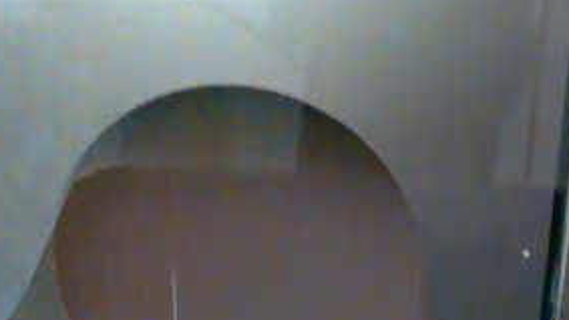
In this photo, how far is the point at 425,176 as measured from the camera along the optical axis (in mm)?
78

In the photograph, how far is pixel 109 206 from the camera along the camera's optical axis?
83 millimetres

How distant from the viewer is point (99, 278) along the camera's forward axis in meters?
0.085

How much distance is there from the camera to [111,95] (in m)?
0.080

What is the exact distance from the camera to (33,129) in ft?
0.268

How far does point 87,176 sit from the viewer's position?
3.24 inches

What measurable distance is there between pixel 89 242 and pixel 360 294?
0.035 m

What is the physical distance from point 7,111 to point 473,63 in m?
0.055

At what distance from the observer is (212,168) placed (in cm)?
8.0

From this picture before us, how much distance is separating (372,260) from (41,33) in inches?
1.87

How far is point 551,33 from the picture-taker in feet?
0.241

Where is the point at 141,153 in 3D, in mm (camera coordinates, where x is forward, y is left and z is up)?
(81, 17, 1)

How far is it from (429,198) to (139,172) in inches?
1.40

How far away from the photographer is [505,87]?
7.5cm

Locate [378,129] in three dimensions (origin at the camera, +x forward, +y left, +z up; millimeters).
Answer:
(77, -11, 3)

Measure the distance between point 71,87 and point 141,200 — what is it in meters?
0.015

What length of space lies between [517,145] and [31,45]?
58mm

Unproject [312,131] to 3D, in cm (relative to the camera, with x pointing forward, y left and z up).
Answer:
(7.8, -0.3, 0.3)
